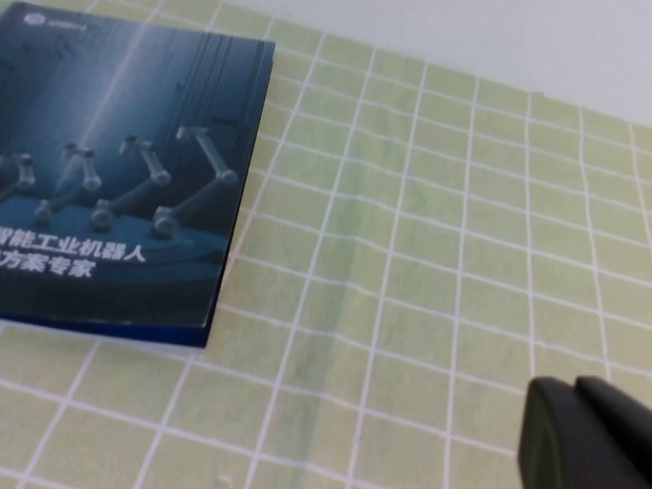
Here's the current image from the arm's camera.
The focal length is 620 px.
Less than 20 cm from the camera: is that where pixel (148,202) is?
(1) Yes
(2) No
(2) No
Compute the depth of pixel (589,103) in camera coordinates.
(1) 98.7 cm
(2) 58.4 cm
(2) 58.4 cm
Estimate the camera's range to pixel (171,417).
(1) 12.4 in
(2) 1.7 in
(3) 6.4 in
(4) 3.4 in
(1) 12.4 in
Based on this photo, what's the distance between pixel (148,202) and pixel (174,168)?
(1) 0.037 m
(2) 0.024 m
(1) 0.037 m
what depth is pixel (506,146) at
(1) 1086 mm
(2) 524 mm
(2) 524 mm
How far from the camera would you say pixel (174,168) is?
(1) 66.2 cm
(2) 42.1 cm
(2) 42.1 cm
